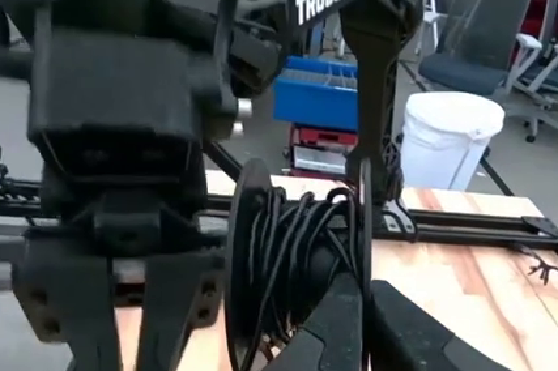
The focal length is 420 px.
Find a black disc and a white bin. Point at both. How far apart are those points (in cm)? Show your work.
Black disc: at (254, 186), depth ≈ 12.8 cm
White bin: at (451, 118), depth ≈ 175.1 cm
Offset across the image ≈ 69.2 cm
Depth offset = 175.1 - 12.8 = 162.3 cm
Straight-line distance = √(offset across the image² + depth offset²) = √(69.2² + 162.3²) = 176.4 cm
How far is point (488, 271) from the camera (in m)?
0.699
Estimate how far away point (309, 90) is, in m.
1.992
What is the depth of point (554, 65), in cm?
320.0
